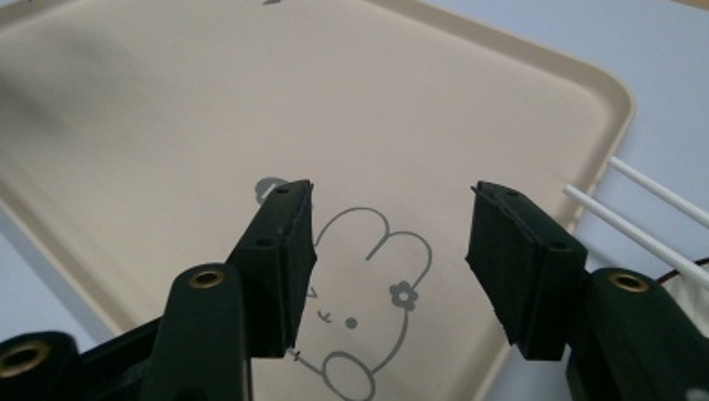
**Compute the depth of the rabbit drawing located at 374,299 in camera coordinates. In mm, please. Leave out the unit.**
158

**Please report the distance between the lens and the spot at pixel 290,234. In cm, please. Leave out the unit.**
7.9

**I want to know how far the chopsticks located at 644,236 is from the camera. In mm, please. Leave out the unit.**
172

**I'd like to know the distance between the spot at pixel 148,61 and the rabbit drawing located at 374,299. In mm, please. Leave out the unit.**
213

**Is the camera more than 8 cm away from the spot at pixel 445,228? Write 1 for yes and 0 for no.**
1

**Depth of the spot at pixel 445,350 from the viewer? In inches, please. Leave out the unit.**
5.7

